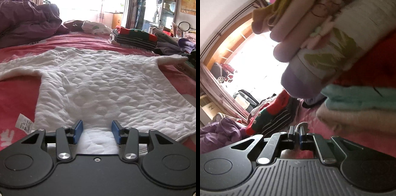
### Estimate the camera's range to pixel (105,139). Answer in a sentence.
In this image, the depth of pixel (105,139) is roughly 5.3 inches.

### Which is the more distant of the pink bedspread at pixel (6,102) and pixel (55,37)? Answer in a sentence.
In terms of distance to the camera, between the pink bedspread at pixel (6,102) and pixel (55,37) the larger belongs to pixel (55,37).

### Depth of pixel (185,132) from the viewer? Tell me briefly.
Measured from the camera, pixel (185,132) is 5.2 inches away.

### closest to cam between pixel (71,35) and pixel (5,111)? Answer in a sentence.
Comparing pixel (71,35) and pixel (5,111), the smaller distance from the camera belongs to pixel (5,111).

